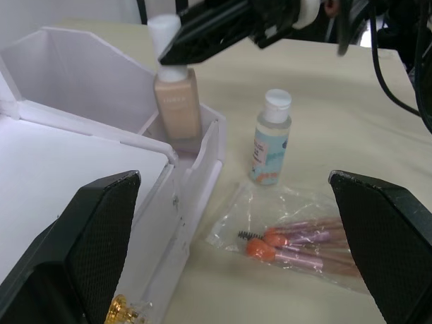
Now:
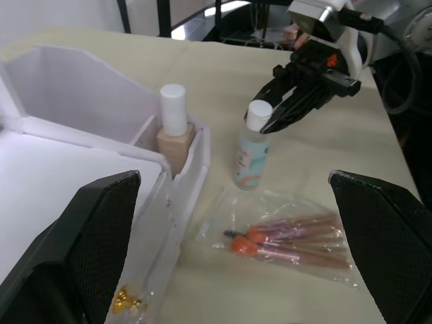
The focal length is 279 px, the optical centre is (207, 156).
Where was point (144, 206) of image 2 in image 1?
[146, 202]
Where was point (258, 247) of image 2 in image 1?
[276, 251]
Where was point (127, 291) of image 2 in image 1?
[122, 302]
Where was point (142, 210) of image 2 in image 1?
[144, 206]
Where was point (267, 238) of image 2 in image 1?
[287, 241]
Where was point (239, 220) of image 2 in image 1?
[255, 221]
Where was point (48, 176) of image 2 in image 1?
[41, 165]
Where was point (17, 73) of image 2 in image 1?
[21, 57]
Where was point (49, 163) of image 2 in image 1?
[45, 152]
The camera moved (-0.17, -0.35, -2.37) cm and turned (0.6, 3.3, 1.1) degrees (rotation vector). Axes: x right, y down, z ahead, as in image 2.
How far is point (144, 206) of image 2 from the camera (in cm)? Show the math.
In image 1: (146, 202)
Lens distortion: small
With the camera's turn undone = (146, 202) rotated by (-0.6, -3.3, -1.1) degrees = (130, 207)
Disparity in x = 130 - 144 = -14 px
Pixels from centre = 130 - 207 = -77 px
Depth = (focal length * move right - pixels from centre * move ahead) / disparity = (279 * (-0.17) - (-77) * (-2.37)) / (-14) = (-47.43 - 182.49) / (-14) = -229.92 / (-14) = 16.4 cm
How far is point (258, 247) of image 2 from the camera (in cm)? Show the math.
In image 1: (276, 251)
Lens distortion: small
With the camera's turn undone = (276, 251) rotated by (-0.6, -3.3, -1.1) degrees = (261, 252)
Disparity in y = 252 - 247 = 5 px, too small to triangulate
Depth by eye ~ 26.6 cm
